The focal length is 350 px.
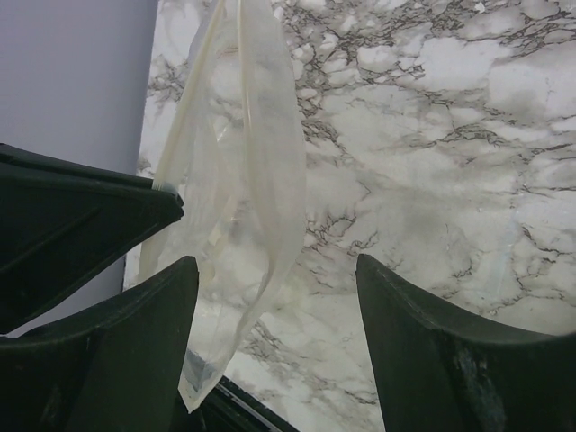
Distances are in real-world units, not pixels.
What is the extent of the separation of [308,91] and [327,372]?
0.274m

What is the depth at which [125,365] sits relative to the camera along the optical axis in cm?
8.5

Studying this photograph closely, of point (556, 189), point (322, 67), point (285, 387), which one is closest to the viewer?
point (556, 189)

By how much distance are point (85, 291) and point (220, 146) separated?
0.381 meters

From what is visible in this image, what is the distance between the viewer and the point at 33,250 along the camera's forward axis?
0.463 ft

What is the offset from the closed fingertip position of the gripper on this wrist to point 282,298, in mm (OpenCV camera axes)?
(-3, 64, 221)

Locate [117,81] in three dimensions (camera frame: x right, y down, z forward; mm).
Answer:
(-274, -216, 555)

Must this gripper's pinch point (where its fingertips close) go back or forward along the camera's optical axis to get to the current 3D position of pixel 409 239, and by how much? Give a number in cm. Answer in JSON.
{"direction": "forward", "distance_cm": 13.8}

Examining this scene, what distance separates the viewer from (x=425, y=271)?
0.279 m

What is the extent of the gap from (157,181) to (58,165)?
1.58 inches

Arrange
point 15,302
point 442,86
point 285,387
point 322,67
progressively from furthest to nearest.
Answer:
1. point 285,387
2. point 322,67
3. point 442,86
4. point 15,302

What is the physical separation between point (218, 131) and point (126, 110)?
9.32 inches

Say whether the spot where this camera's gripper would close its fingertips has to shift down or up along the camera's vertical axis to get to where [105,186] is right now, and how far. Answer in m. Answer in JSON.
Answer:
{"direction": "up", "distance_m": 0.033}

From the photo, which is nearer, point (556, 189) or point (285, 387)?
point (556, 189)

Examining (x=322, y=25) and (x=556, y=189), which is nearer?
(x=556, y=189)

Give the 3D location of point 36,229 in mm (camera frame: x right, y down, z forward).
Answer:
(-102, 5, 141)

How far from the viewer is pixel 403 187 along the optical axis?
29.1cm

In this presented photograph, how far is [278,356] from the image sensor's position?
1.222 feet

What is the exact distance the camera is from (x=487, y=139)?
0.253 m

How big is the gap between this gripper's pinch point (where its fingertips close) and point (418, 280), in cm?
17.5

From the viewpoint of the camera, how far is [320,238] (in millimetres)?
341

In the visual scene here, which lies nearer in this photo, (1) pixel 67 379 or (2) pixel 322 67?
(1) pixel 67 379

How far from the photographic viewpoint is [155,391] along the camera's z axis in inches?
4.02

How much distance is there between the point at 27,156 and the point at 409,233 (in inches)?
9.98

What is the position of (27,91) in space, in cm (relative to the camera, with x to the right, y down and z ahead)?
(-35.7, -17.2, 47.4)

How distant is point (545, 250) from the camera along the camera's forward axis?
0.756 feet

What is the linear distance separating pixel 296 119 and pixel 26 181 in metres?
0.265
